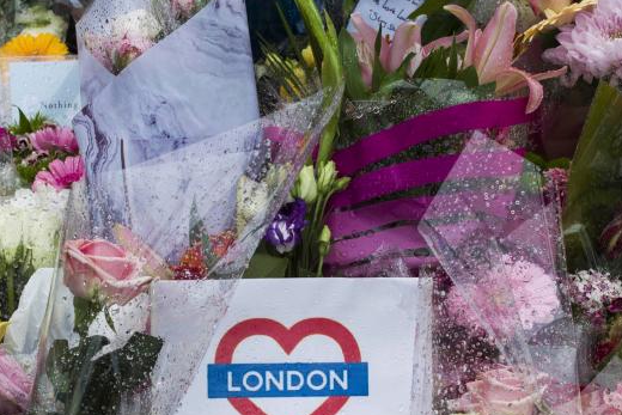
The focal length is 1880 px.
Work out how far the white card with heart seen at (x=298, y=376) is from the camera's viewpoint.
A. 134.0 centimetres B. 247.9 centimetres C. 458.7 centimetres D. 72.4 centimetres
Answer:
A
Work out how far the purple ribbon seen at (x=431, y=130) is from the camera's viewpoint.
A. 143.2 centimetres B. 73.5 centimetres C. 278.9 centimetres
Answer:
A
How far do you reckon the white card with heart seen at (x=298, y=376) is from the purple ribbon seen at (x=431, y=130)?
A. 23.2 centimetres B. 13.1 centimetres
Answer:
A
